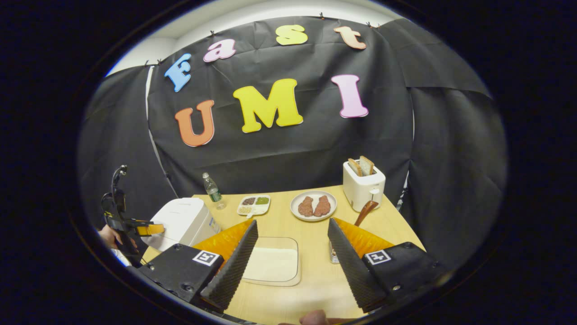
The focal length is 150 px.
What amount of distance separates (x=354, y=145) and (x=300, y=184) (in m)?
0.433

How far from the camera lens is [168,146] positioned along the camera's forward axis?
70.0cm

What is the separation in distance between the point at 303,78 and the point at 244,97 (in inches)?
13.94

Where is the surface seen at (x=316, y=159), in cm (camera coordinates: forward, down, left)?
(84.6, -3.6, -15.4)

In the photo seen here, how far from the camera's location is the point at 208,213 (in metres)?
0.429

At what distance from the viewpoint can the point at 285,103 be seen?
0.738 meters

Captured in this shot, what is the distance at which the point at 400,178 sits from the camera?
0.844m

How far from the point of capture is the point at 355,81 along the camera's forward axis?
660 millimetres

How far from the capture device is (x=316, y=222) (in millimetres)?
517

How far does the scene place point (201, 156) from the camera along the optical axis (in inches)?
31.66

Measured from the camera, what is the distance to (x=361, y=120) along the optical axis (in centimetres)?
74.5

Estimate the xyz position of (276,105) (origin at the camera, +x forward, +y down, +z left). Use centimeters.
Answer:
(74.1, -37.3, 7.7)

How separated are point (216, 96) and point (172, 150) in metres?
0.488

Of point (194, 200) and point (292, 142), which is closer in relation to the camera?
point (194, 200)

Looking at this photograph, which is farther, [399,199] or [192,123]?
[399,199]

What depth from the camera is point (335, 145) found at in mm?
810

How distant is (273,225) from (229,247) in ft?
1.626

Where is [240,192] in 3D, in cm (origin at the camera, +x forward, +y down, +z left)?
(94.1, 21.0, 34.2)

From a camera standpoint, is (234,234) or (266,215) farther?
(266,215)

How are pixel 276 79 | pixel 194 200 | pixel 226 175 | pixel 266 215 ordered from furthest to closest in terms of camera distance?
pixel 226 175 > pixel 276 79 > pixel 266 215 > pixel 194 200

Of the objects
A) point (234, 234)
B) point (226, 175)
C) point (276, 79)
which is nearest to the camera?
point (234, 234)

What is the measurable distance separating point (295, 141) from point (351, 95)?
46.2 cm

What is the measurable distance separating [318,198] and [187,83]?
1.103 m
